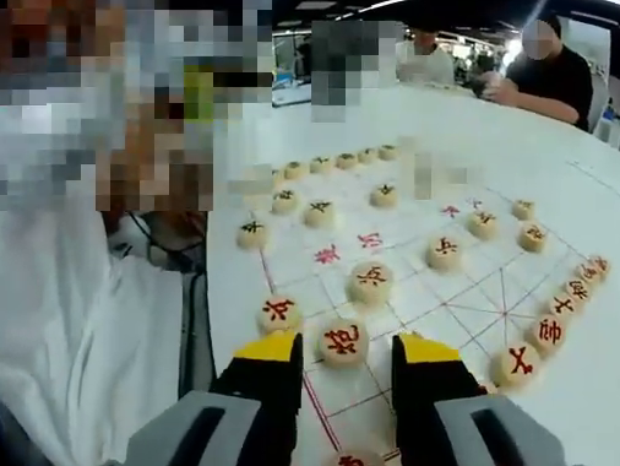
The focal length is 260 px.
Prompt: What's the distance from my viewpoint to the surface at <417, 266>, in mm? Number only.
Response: 167

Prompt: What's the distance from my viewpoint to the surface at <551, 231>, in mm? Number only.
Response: 164

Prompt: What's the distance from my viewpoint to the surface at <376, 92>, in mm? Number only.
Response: 809

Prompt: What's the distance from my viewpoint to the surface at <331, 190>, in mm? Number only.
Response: 262

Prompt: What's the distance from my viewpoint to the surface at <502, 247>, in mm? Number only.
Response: 165

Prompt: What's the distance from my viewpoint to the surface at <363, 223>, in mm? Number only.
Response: 213

